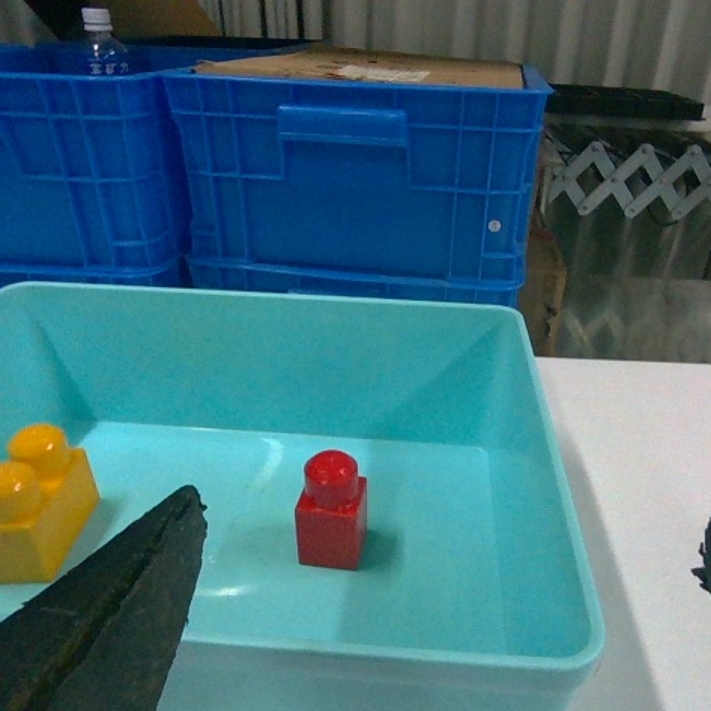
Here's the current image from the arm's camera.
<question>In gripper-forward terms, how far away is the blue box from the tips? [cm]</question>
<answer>9.3 cm</answer>
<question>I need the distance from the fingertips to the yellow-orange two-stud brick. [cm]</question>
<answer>25.3 cm</answer>
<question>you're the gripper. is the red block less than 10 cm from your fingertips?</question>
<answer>no</answer>
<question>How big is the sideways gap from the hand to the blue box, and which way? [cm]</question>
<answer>right: 4.6 cm</answer>
